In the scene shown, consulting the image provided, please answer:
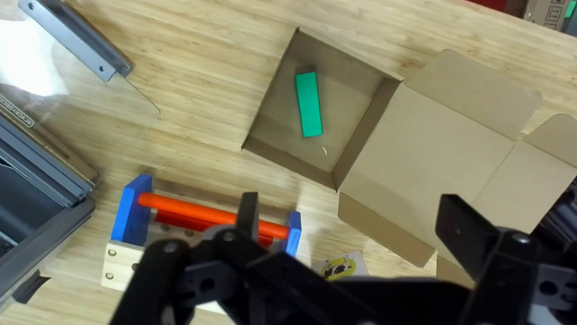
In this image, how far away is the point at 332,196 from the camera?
0.540 metres

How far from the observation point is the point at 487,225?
128 mm

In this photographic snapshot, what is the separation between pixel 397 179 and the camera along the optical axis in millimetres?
434

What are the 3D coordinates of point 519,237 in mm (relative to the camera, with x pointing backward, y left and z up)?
(-116, -81, -26)

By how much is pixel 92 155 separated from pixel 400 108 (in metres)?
0.467

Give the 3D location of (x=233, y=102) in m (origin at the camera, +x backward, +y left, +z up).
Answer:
(-0.489, 0.081, 0.091)

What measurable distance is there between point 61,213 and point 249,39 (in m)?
0.338

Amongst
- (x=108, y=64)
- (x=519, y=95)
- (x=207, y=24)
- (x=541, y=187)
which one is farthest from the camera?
(x=207, y=24)

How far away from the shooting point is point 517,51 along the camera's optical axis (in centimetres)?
46.5

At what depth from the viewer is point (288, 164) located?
0.470m

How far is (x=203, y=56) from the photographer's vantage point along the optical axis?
0.468 meters

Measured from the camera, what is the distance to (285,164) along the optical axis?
46.4 centimetres

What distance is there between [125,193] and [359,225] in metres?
0.311

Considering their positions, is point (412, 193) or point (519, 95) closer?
point (519, 95)

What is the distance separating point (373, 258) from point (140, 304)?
54.9cm

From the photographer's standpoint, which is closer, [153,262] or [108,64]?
[153,262]

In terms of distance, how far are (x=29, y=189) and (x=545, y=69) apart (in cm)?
75.3

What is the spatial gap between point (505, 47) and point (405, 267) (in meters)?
0.381

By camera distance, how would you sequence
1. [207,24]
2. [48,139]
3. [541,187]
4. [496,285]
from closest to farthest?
1. [496,285]
2. [541,187]
3. [207,24]
4. [48,139]

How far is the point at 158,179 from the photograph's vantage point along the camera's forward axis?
1.753ft

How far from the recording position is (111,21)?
0.457m

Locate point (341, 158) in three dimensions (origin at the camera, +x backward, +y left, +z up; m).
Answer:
(-0.509, -0.080, 0.008)
